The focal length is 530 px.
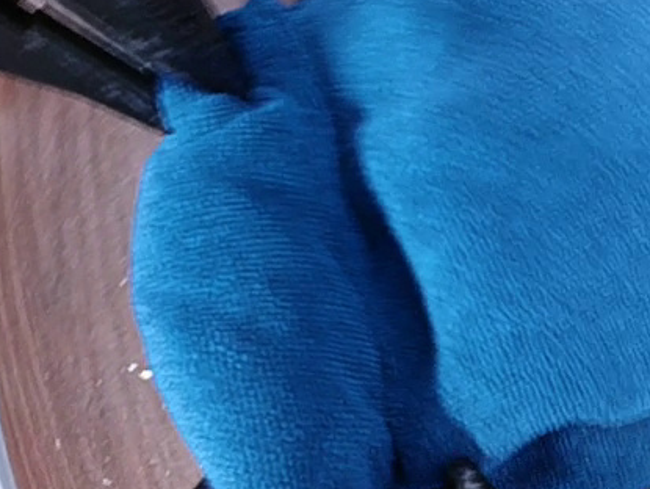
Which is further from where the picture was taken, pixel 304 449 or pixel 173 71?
pixel 173 71

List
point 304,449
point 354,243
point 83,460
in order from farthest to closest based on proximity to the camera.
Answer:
point 83,460 > point 354,243 > point 304,449

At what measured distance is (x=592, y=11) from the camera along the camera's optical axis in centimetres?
9.3

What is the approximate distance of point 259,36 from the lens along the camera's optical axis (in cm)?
11.5

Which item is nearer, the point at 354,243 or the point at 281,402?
the point at 281,402

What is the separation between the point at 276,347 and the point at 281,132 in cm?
4.3

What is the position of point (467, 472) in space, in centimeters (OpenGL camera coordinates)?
(2.5, -4.0, -8.6)

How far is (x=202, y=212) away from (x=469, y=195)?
0.159 feet

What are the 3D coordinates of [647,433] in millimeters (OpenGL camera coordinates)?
(60, -37, -83)

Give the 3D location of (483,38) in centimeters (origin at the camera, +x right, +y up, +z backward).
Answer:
(3.3, 4.3, -10.2)

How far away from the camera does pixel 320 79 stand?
11.8 centimetres

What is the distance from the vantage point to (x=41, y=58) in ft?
0.302

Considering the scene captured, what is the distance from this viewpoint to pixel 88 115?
0.630 ft

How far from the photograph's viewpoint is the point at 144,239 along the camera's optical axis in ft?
0.314

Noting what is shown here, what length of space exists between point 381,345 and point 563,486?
0.046m

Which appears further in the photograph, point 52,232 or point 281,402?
point 52,232

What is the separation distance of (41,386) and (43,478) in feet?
0.142

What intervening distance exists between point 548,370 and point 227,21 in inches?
4.08

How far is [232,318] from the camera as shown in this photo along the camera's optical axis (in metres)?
0.085

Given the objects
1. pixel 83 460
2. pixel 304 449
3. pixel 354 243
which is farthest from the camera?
pixel 83 460

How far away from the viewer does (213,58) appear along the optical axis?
0.339ft

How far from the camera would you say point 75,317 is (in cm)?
18.5

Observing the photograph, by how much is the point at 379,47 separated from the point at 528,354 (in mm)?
72
